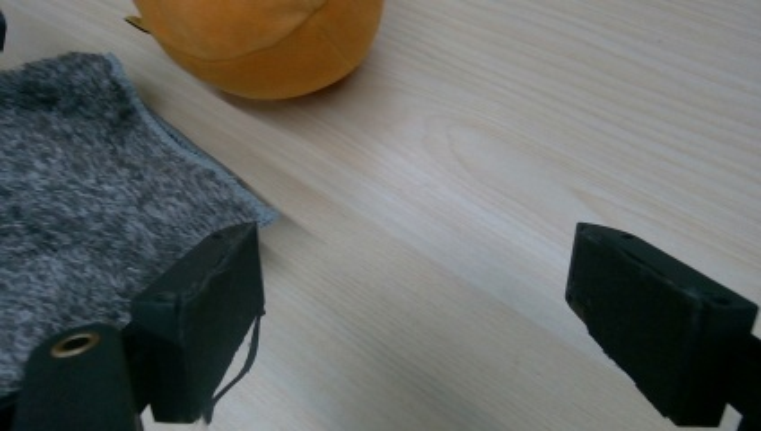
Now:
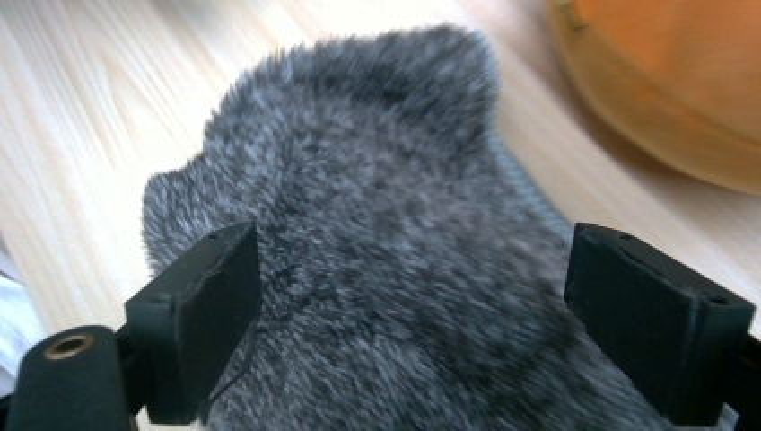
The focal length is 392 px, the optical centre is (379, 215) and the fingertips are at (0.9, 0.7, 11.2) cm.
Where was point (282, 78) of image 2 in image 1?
out of view
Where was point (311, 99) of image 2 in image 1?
out of view
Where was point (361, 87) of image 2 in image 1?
[22, 99]
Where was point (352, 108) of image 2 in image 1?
[17, 115]
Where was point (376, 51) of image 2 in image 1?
[21, 74]
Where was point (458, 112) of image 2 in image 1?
[100, 101]
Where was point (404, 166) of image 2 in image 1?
[68, 142]
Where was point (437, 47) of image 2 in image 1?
[67, 64]
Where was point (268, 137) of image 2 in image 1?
out of view
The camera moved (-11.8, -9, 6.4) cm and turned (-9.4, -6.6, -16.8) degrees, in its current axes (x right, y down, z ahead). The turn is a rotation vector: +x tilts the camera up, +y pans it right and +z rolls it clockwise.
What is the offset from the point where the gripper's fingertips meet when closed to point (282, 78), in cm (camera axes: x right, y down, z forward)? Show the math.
In image 1: out of view, so can't triangulate
Depth by eye ≈ 12.1 cm
Right of the camera = (x − centre x) × depth / focal length = (282 − 379) × 12.1 / 392 = -3.0 cm
Down from the camera = (y − centre y) × depth / focal length = (78 − 215) × 12.1 / 392 = -4.2 cm
Offset = (right, down, depth) − fingertips = (-3.0, -4.2, 12.1) − (0.9, 0.7, 11.2) = (-3.9, -4.9, 0.9) cm
Would the fingertips close on that exact spot? no
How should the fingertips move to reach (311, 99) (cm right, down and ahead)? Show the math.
In image 1: out of view, so can't triangulate
Depth by eye ≈ 12.1 cm
Right of the camera = (x − centre x) × depth / focal length = (311 − 379) × 12.1 / 392 = -2.1 cm
Down from the camera = (y − centre y) × depth / focal length = (99 − 215) × 12.1 / 392 = -3.6 cm
Offset = (right, down, depth) − fingertips = (-2.1, -3.6, 12.1) − (0.9, 0.7, 11.2) = (-3.0, -4.3, 0.9) cm
Would the fingertips close on that exact spot? no
